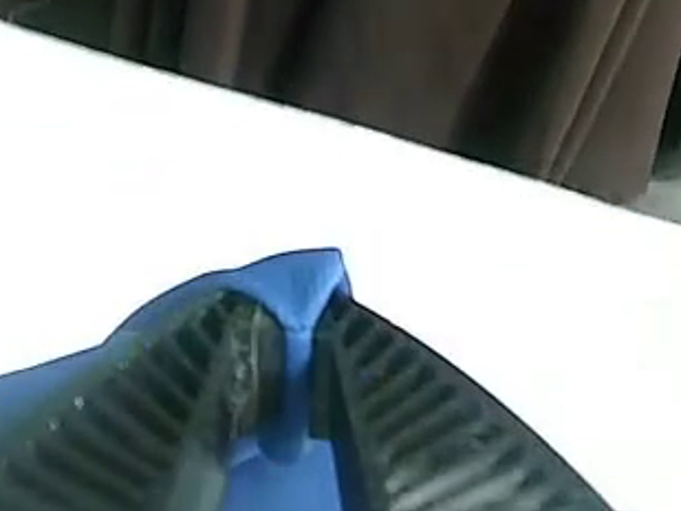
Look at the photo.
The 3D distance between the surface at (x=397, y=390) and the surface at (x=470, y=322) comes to 30.2cm.
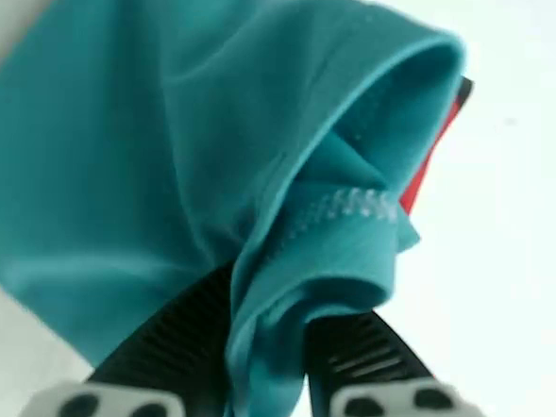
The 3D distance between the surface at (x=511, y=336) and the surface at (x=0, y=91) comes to 32.7cm.
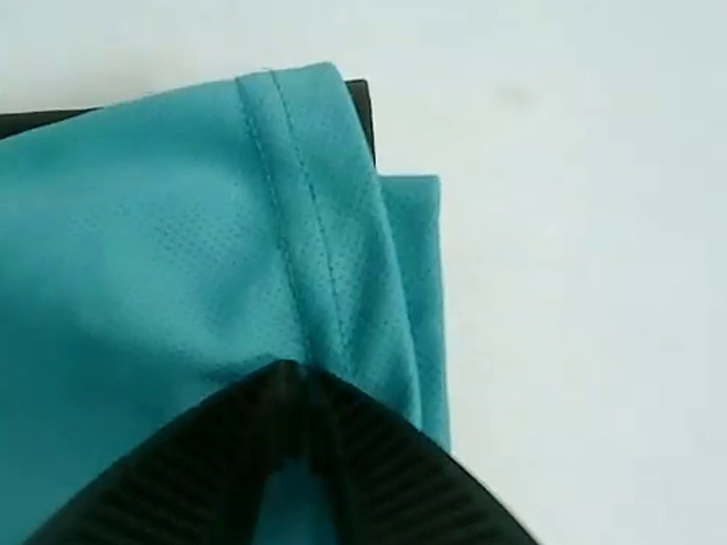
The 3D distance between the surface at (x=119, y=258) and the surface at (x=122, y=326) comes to 1.3cm.
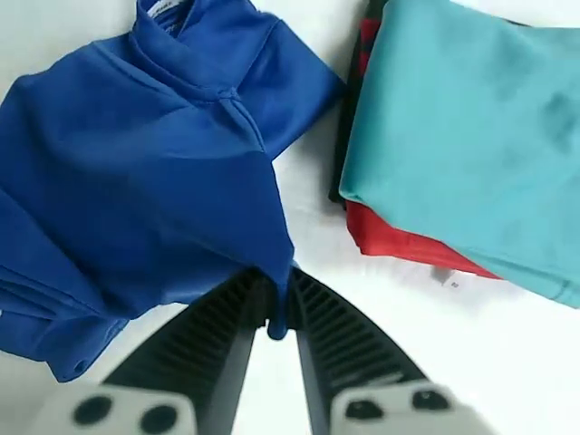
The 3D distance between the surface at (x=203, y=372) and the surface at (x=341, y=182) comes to 14.5cm.
